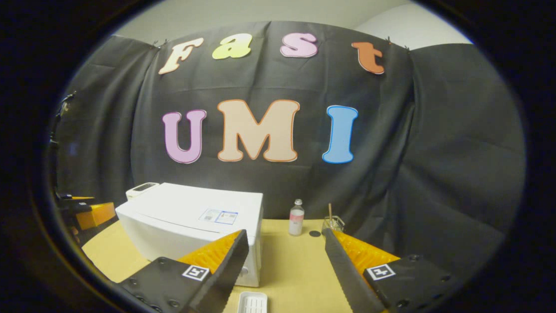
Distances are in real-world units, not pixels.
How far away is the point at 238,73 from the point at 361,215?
1.086 meters

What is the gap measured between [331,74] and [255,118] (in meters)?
0.427

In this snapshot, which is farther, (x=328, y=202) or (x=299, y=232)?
(x=328, y=202)

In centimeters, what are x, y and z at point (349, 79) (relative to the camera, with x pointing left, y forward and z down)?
(-33.0, 62.3, -42.6)

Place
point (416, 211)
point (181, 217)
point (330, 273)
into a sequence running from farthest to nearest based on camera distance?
point (416, 211)
point (330, 273)
point (181, 217)

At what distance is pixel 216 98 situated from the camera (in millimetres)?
663

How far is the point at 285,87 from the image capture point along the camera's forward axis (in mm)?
650

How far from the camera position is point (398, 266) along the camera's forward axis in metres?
0.047

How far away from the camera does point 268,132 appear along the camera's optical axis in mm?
686

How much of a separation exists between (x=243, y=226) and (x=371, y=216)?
0.816m

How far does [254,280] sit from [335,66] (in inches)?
38.92

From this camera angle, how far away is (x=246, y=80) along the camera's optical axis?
0.649 meters

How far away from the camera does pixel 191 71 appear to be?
0.636 metres

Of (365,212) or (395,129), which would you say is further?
(365,212)

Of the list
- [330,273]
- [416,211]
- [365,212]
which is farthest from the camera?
[365,212]

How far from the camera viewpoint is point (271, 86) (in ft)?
2.139

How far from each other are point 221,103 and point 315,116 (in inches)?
16.71

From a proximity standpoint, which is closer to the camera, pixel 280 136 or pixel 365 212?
pixel 280 136

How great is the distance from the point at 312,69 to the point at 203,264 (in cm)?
80.5

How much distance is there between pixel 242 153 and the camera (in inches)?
27.72

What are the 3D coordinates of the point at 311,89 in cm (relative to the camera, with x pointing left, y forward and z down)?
(-14.6, 64.4, -34.3)

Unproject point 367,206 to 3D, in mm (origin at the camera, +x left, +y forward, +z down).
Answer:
(-512, 768, 318)

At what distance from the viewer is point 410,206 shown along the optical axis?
1.946 feet
